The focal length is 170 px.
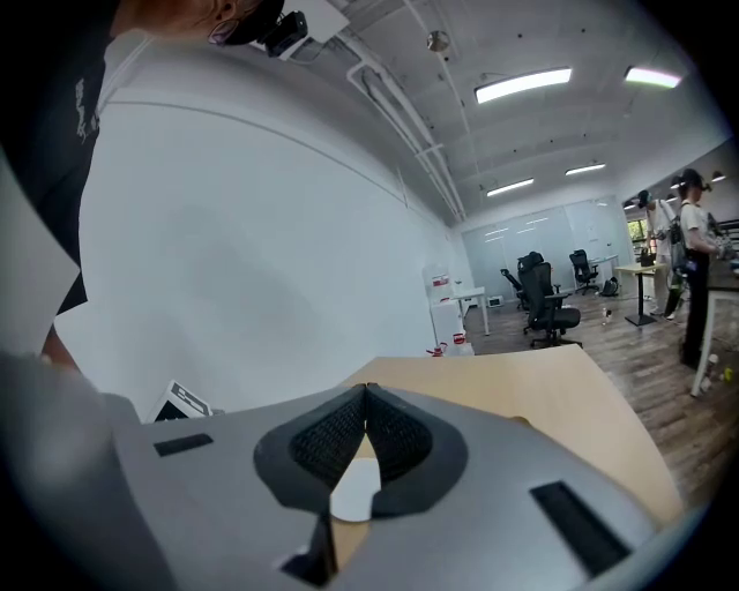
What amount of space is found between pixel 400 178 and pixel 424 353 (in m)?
2.048

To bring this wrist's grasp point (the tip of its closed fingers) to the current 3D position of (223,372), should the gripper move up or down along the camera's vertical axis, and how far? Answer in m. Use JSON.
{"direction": "down", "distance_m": 0.179}

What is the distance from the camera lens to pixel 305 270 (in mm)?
719

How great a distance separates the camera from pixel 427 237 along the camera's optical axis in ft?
7.648

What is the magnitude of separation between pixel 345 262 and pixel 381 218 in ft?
2.141

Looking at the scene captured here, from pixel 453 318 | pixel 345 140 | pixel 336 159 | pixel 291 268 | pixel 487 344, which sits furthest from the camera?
pixel 487 344

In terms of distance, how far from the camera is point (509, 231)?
11.420 ft

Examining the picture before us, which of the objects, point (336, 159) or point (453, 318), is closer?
point (336, 159)

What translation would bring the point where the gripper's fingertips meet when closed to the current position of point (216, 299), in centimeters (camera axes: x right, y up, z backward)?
(-46.0, 4.0, -32.7)

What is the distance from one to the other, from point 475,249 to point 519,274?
2892mm

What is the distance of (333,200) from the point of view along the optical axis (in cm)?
92.8

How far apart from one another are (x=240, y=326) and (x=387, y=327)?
86.2 centimetres

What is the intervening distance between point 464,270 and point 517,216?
6.432 feet

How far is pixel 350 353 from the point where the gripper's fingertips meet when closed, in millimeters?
782

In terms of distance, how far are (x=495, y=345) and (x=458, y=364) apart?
1926 mm

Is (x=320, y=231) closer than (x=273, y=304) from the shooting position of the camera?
No

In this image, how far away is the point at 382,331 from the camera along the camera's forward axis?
1092mm

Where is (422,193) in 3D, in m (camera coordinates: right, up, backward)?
(0.918, 1.770, -2.703)

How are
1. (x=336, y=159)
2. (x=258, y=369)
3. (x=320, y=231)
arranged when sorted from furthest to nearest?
1. (x=336, y=159)
2. (x=320, y=231)
3. (x=258, y=369)

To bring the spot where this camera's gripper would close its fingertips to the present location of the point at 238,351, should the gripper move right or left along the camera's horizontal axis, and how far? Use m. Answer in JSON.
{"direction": "left", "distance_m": 0.405}

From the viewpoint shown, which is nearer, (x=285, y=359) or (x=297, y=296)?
(x=285, y=359)

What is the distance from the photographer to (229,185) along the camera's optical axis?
0.479m

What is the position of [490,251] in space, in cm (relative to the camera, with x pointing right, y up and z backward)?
(306.0, 111.9, -382.3)

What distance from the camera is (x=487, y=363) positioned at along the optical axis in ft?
1.960

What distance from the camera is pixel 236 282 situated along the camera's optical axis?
490mm

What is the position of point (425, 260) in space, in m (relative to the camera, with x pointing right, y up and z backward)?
(0.685, 0.425, -2.037)

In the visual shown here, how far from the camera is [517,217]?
10.827ft
